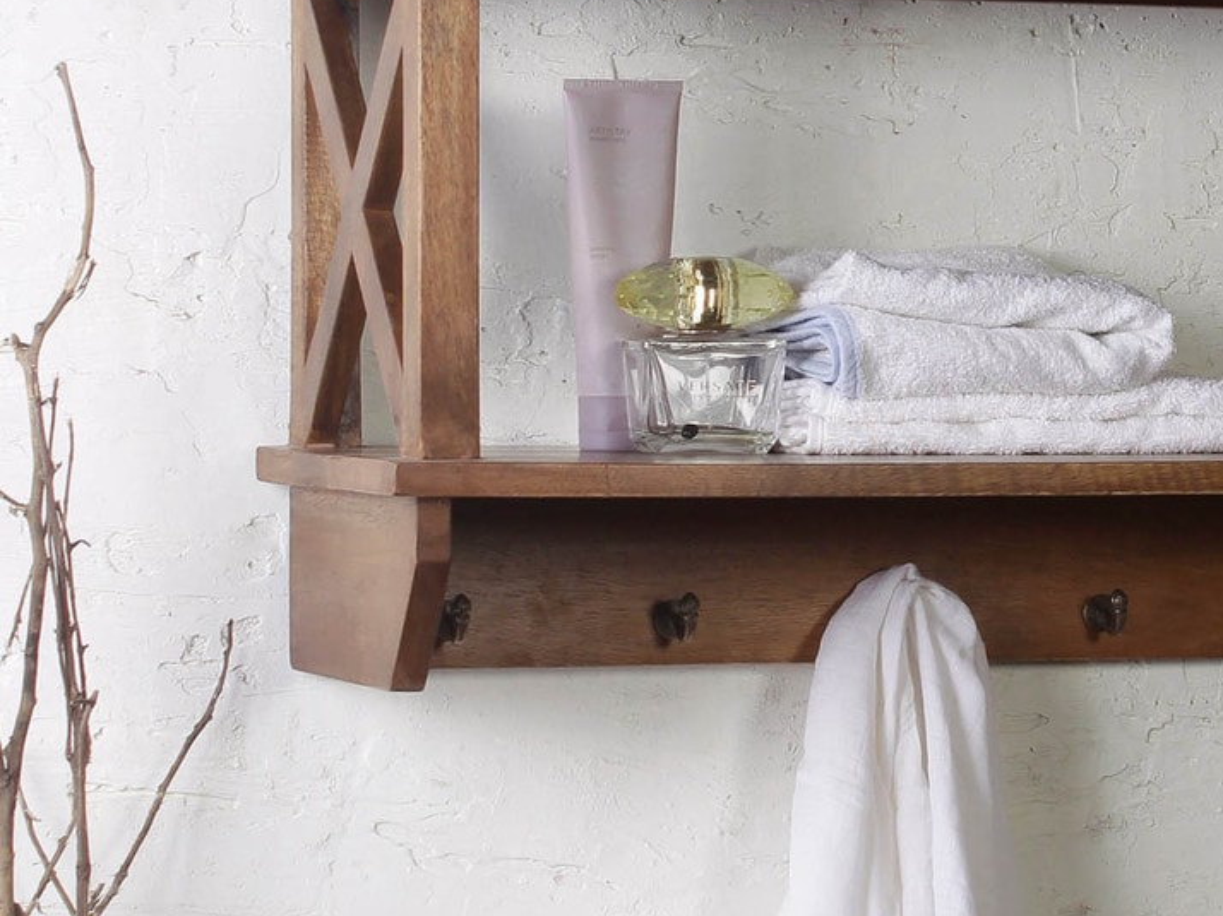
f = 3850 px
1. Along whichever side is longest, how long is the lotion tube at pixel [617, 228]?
0.17 metres
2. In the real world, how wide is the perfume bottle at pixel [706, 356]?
0.07 metres
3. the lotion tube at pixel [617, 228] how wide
0.05 metres
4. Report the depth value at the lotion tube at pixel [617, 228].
1.77 metres
